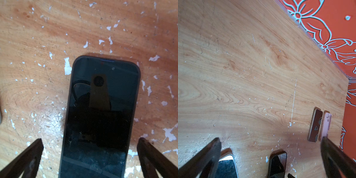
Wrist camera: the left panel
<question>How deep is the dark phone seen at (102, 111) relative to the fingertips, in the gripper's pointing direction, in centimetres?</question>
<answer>about 2.5 centimetres</answer>
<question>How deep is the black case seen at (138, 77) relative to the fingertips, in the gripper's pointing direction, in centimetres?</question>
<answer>about 3.6 centimetres</answer>
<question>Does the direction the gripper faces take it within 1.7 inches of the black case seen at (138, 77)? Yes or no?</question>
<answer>no</answer>
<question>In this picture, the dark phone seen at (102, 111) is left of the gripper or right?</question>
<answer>right</answer>
